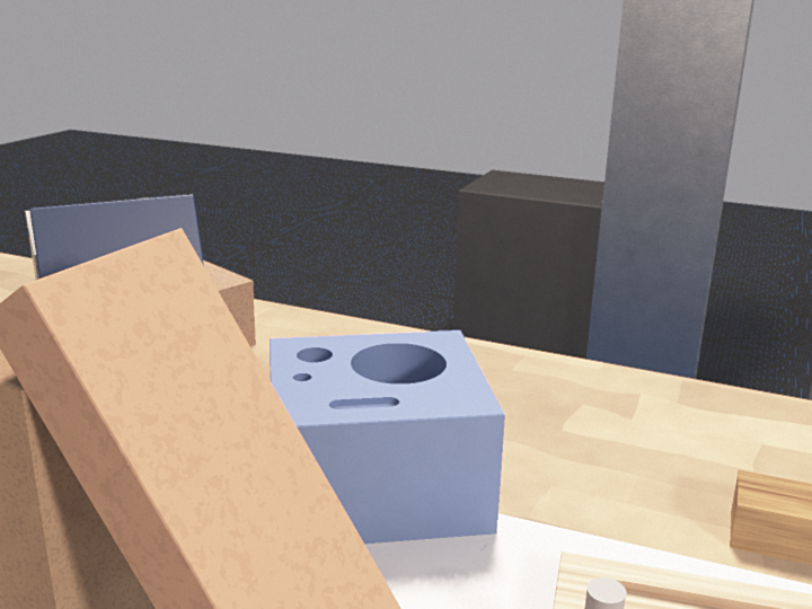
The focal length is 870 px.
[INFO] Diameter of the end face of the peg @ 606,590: 13 mm
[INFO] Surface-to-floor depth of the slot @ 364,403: 3 mm
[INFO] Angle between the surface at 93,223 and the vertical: 23°
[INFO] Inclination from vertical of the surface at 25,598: 0°
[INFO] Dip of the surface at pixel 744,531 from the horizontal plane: 90°
